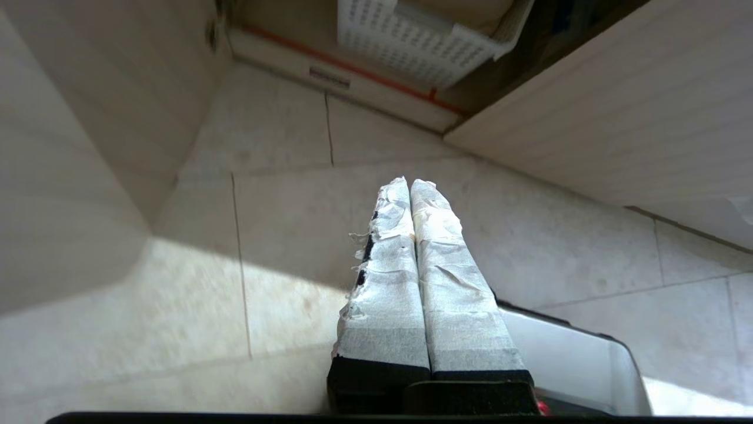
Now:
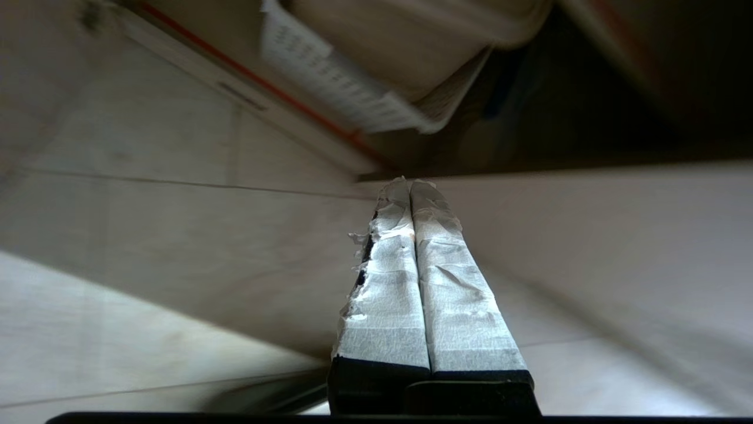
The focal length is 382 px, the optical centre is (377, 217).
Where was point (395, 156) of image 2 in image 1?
[474, 104]
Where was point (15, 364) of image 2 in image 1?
[196, 333]
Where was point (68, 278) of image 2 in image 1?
[222, 260]
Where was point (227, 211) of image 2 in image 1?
[333, 187]
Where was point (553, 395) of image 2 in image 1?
[710, 341]
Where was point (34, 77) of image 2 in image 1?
[183, 88]
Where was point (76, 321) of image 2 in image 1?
[233, 295]
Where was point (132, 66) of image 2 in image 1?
[241, 81]
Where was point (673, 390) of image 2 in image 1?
out of view
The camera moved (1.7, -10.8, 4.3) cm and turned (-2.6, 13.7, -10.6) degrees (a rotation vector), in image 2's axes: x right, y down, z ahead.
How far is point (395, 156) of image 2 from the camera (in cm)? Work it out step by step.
Same point in image 1: (474, 104)
Lens distortion: small
Without the rotation = (474, 104) rotated by (2.6, -13.7, 10.6) degrees = (402, 101)
Parallax in y = 101 - 156 = -55 px
Pixels from centre = 101 - 217 = -116 px
Depth = (focal length * move down - pixels from centre * move ahead) / parallax = (382 * (-10.8) - (-116) * 4.3) / (-55) = (-4125.6 - (-498.8)) / (-55) = -3626.8 / (-55) = 65.9 cm
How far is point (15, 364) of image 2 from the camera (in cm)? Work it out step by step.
Same point in image 1: (196, 333)
Lens distortion: small
Without the rotation = (196, 333) rotated by (2.6, -13.7, 10.6) degrees = (50, 282)
Parallax in y = 282 - 364 = -82 px
Pixels from centre = 282 - 217 = 65 px
Depth = (focal length * move down - pixels from centre * move ahead) / parallax = (382 * (-10.8) - 65 * 4.3) / (-82) = (-4125.6 - 279.5) / (-82) = -4405.1 / (-82) = 53.7 cm
